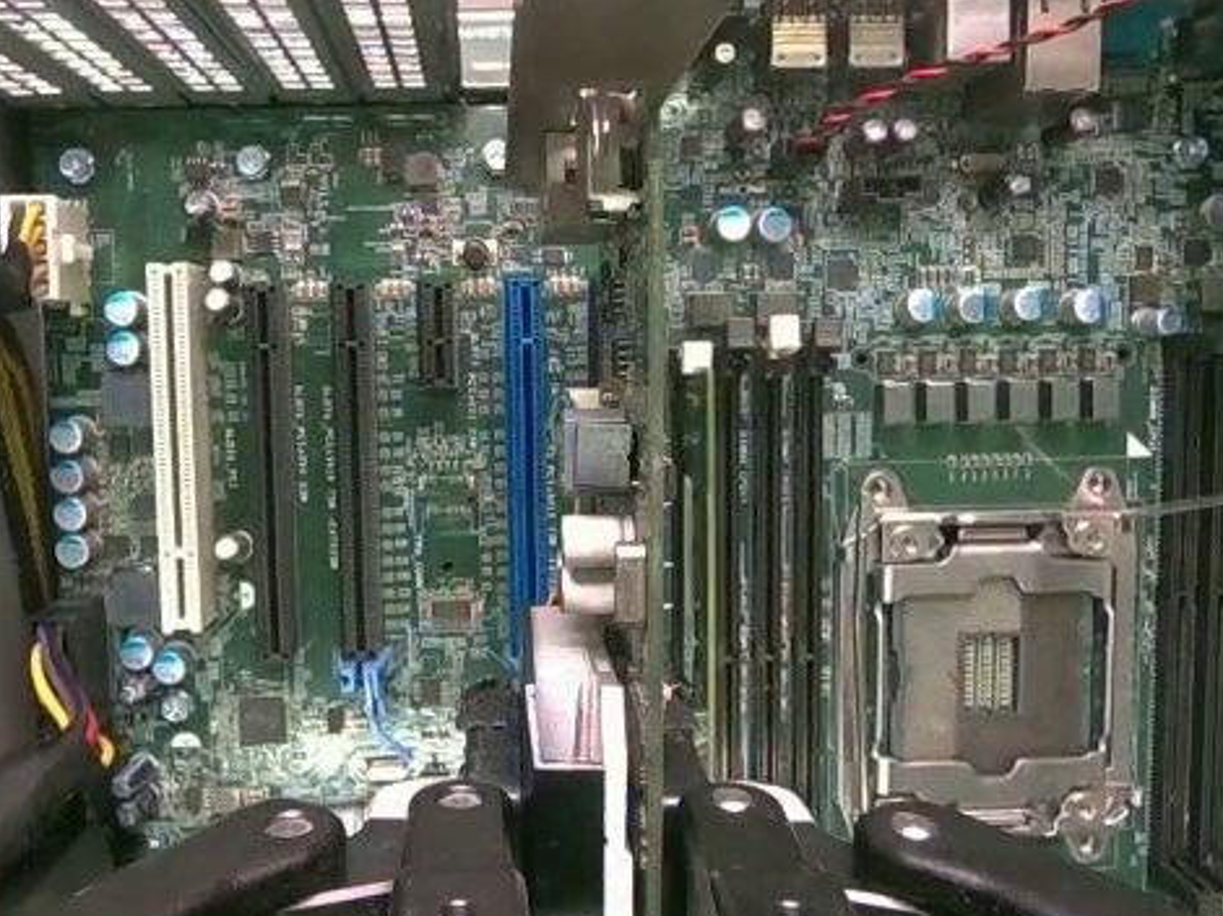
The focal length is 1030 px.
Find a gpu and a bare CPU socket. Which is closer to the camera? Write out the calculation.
Gpu: pixel (578, 729), depth ≈ 12.3 cm
Bare CPU socket: pixel (987, 659), depth ≈ 25.5 cm
Depths: 12.3 < 25.5
Closer to the camera: gpu
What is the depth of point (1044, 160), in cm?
24.9
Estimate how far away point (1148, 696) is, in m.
0.26
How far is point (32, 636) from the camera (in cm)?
24.8
